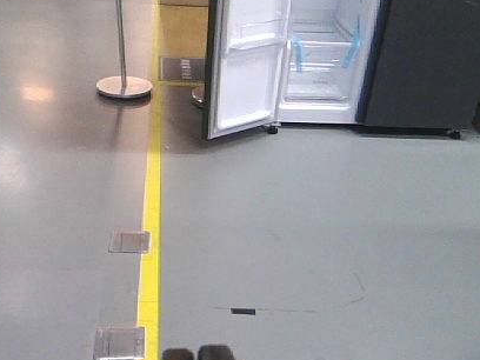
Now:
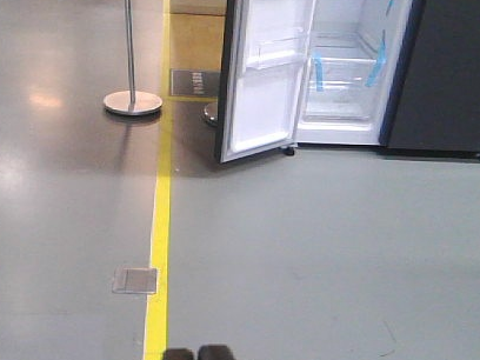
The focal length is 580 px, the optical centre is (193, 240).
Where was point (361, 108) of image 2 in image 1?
[339, 89]
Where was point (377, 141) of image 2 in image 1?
[354, 120]
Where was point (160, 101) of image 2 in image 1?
[150, 85]
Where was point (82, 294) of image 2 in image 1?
[81, 254]
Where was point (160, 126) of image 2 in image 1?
[150, 108]
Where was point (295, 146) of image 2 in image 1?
[278, 125]
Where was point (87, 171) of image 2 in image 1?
[82, 148]
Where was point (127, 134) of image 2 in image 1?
[119, 116]
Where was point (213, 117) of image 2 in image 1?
[200, 99]
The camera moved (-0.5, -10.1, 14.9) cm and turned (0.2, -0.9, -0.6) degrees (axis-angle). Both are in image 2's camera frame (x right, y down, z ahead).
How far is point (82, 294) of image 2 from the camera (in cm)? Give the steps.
Match in image 1: (81, 254)
Lens distortion: small
With the camera's turn undone = (81, 254) rotated by (-0.2, 0.9, 0.6) degrees = (90, 255)
Parallax in y = 255 - 294 = -39 px
Pixels from centre = 255 - 240 = 15 px
Depth = (focal length * move down - pixels from centre * move ahead) / parallax = (580 * (-10.1) - 15 * 14.9) / (-39) = (-5858 - 223.5) / (-39) = -6081.5 / (-39) = 155.9 cm
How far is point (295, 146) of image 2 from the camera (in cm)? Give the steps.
Match in image 1: (278, 125)
Lens distortion: small
With the camera's turn undone = (278, 125) rotated by (-0.2, 0.9, 0.6) degrees = (288, 128)
Parallax in y = 128 - 146 = -18 px
Pixels from centre = 128 - 240 = -112 px
Depth = (focal length * move down - pixels from centre * move ahead) / parallax = (580 * (-10.1) - (-112) * 14.9) / (-18) = (-5858 - (-1668.8)) / (-18) = -4189.2 / (-18) = 232.7 cm
